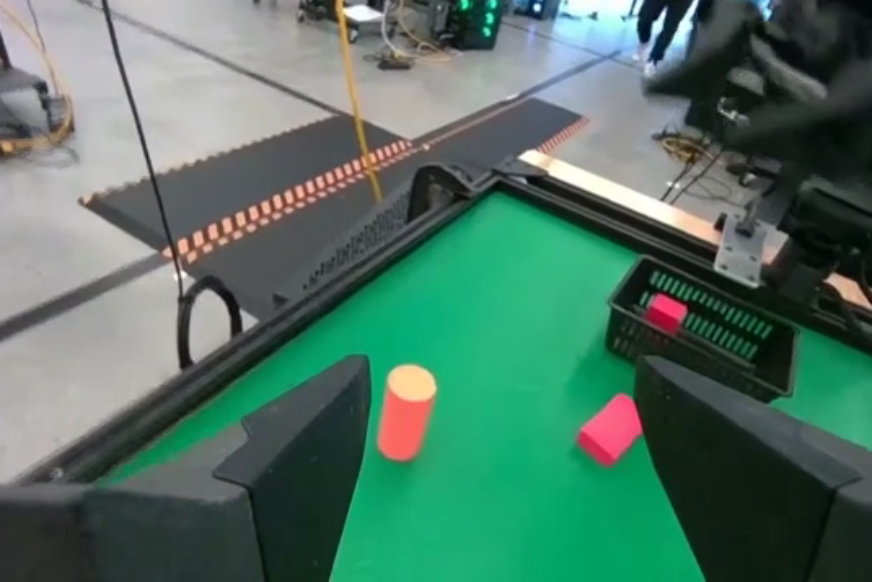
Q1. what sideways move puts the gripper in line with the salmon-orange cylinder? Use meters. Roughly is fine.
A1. left: 0.04 meters

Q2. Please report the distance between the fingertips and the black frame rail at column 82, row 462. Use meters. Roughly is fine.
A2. 0.29 meters

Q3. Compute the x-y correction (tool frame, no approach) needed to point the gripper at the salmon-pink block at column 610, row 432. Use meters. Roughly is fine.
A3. right: 0.10 meters, then down: 0.17 meters

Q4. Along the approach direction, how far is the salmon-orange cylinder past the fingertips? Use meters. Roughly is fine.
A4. 0.18 meters

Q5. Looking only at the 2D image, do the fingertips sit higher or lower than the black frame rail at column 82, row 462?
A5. higher

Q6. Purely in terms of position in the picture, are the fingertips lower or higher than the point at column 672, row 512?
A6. higher

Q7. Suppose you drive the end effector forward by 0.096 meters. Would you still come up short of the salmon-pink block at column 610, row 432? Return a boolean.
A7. true

